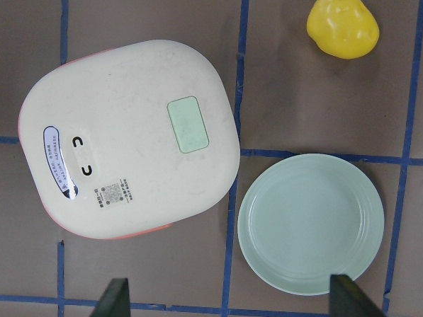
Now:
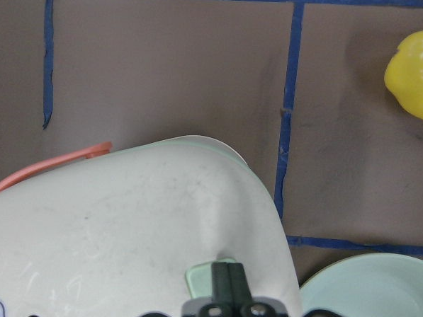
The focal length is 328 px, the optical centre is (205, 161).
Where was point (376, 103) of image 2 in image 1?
[303, 48]
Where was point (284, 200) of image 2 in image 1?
[241, 122]
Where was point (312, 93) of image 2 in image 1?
[258, 41]
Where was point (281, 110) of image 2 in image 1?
[237, 54]
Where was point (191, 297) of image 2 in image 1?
[170, 119]
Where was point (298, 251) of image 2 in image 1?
[252, 160]
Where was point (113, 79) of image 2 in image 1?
[113, 32]
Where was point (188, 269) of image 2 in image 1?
[168, 103]
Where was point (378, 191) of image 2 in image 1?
[308, 113]
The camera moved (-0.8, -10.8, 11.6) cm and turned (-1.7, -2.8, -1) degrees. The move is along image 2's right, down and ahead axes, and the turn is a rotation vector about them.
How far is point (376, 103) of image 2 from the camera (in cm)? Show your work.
Match in image 1: (303, 48)
Lens distortion: small
Without the rotation = (303, 48) rotated by (1.7, 2.8, 1) degrees = (324, 37)
Disparity in y = 37 - 103 = -66 px
Pixels from centre = 37 - 161 = -124 px
Depth = (focal length · move down - pixels from centre · move ahead) / disparity = (328 · (-10.8) - (-124) · 11.6) / (-66) = (-3542.4 - (-1438.4)) / (-66) = -2104 / (-66) = 31.9 cm
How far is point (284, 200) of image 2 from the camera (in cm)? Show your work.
Match in image 1: (241, 122)
Lens distortion: small
Without the rotation = (241, 122) rotated by (1.7, 2.8, 1) degrees = (258, 113)
Disparity in y = 113 - 200 = -87 px
Pixels from centre = 113 - 161 = -48 px
Depth = (focal length · move down - pixels from centre · move ahead) / disparity = (328 · (-10.8) - (-48) · 11.6) / (-87) = (-3542.4 - (-556.8)) / (-87) = -2985.6 / (-87) = 34.3 cm
